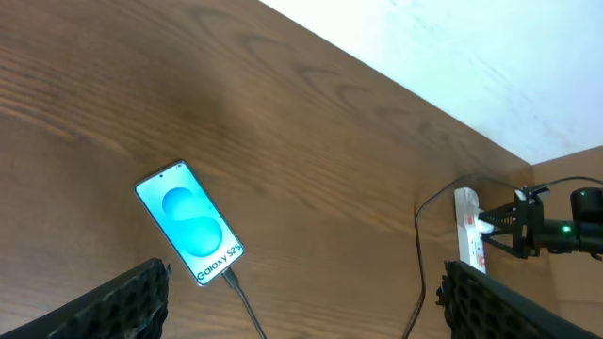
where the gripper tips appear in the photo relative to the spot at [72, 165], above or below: below
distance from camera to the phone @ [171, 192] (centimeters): 37
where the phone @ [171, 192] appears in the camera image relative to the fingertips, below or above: above
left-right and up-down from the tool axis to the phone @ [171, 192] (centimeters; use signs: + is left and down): [16, 12]
